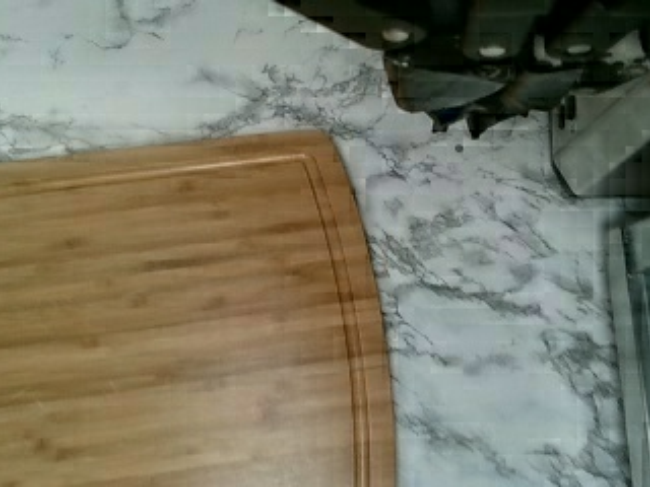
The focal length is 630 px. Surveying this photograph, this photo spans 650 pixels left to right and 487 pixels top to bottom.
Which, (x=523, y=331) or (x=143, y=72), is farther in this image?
(x=143, y=72)

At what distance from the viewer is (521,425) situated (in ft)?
1.356

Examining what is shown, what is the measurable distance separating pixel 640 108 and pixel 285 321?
0.243 meters

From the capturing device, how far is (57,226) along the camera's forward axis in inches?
16.69

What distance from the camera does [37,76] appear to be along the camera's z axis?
0.465 m

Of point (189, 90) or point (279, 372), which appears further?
point (189, 90)

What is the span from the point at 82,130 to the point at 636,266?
0.382 meters

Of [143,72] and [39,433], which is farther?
[143,72]

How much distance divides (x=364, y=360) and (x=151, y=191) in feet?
0.597

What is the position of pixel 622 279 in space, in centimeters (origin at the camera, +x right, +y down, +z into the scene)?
(18.5, 2.2, 38.4)

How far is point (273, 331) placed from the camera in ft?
1.344

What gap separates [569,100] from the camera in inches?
15.38

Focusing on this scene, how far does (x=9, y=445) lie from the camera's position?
39.8 cm

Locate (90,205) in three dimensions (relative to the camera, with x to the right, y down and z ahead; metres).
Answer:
(-0.156, -0.025, 0.426)

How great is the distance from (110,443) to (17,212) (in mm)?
164

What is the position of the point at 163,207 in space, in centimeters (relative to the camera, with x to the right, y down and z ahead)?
(-10.8, -2.4, 42.6)

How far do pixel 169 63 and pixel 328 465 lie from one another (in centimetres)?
30.4

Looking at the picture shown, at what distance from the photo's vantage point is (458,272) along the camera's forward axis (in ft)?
1.424

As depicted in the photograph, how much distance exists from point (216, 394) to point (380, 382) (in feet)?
0.345

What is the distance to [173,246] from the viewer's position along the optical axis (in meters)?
0.421

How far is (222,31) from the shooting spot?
47.1cm
